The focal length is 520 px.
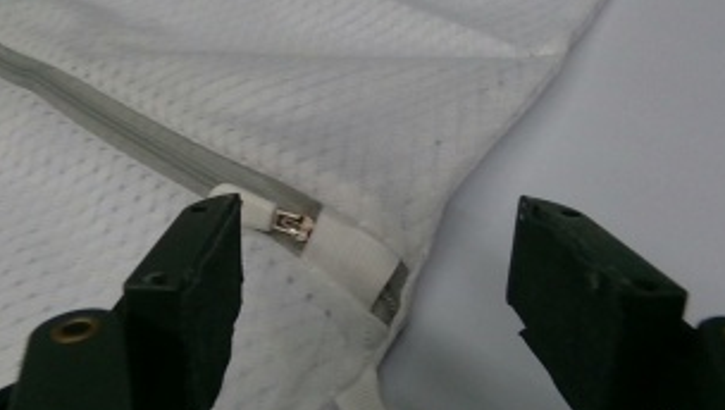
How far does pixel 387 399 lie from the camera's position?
0.407ft

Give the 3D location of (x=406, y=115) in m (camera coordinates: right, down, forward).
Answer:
(0.014, -0.029, 0.171)

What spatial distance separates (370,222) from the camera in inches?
5.62

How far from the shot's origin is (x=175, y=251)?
7.5 centimetres

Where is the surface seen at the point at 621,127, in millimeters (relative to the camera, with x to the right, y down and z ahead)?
(82, -25, 170)

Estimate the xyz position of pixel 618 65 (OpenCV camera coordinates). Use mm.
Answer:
(89, -49, 185)

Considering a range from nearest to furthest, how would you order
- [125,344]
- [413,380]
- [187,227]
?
[125,344]
[187,227]
[413,380]

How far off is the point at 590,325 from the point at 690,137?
119 mm

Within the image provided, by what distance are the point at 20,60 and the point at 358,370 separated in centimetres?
17.2

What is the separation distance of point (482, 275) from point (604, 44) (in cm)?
10.6

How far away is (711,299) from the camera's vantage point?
0.448 feet

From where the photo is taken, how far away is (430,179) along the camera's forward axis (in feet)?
0.511

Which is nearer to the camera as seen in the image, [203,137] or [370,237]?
[370,237]

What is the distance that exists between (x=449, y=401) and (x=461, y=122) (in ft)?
0.279

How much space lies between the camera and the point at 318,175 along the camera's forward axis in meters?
0.154

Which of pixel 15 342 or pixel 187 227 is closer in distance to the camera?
pixel 187 227

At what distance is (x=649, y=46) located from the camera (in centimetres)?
18.9

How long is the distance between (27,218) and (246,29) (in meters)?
0.107

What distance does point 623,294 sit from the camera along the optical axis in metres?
0.069

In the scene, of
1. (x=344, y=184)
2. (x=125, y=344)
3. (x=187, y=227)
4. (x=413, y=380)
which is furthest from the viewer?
(x=344, y=184)

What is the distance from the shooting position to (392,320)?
0.422 ft

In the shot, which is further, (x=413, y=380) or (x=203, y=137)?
(x=203, y=137)

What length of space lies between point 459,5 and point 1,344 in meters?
0.194
